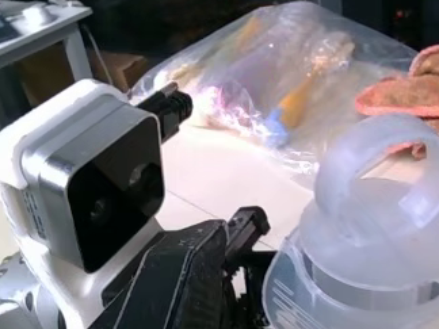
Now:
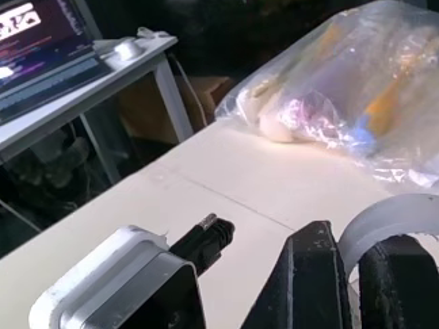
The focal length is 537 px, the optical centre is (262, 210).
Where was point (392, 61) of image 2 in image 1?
[307, 60]
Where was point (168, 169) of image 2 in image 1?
hidden
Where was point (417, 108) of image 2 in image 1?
[327, 107]
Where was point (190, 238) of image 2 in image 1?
moved
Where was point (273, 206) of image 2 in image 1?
[185, 187]
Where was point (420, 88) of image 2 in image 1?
[331, 89]
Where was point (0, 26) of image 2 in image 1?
out of view
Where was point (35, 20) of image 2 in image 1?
out of view
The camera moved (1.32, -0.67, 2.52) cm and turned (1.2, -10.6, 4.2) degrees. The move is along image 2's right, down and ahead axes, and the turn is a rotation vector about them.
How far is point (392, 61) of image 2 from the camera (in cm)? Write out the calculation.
Same point in image 1: (307, 60)
Lens distortion: small
Corrected for the turn = (307, 60) rotated by (-1.2, 10.6, -4.2) degrees = (398, 61)
Disparity in x = 398 - 392 = 6 px, too small to triangulate
Depth ~ 69.5 cm
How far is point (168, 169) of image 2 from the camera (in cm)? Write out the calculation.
Same point in image 1: hidden, so can't triangulate
Depth ~ 75.4 cm
